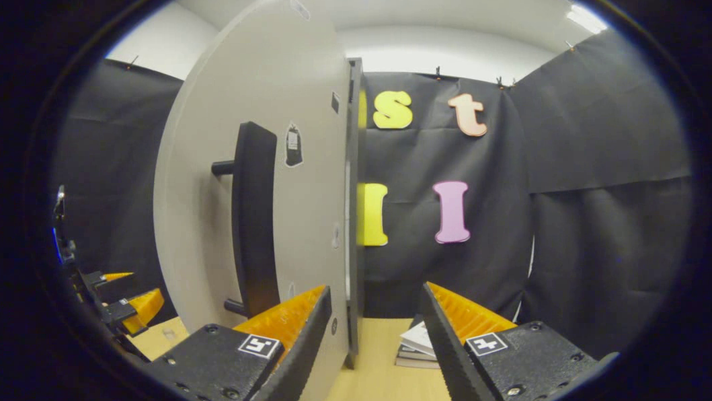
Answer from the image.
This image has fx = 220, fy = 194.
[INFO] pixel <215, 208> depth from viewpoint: 14.9 centimeters.
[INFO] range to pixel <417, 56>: 92.4 centimeters.
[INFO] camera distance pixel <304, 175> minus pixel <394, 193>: -65.3 centimeters.
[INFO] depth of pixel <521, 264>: 76.0 centimeters.
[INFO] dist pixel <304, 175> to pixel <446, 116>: 87.8 centimeters.
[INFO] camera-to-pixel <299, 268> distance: 26.2 centimeters.
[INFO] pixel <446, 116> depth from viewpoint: 88.5 centimeters.
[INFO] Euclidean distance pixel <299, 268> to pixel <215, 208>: 15.1 centimeters.
